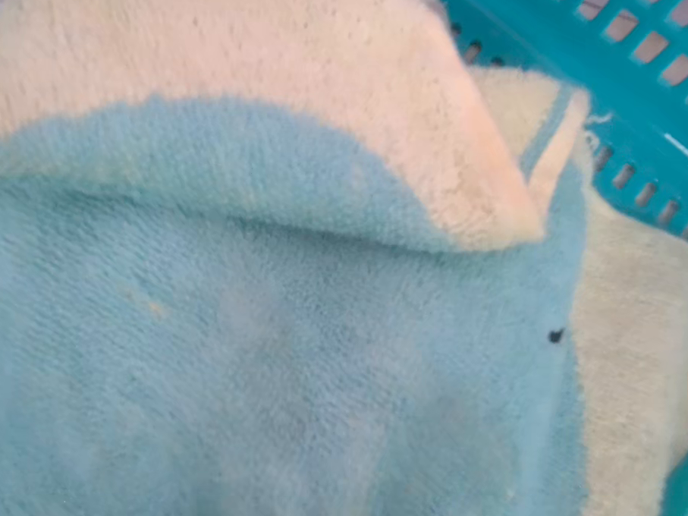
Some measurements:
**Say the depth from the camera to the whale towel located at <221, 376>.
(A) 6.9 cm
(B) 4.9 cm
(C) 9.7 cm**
(C)

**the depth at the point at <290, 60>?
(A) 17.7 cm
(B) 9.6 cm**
(B)

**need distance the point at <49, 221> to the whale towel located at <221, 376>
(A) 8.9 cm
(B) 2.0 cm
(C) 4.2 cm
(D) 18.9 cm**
(C)

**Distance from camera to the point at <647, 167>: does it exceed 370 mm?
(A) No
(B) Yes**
(A)

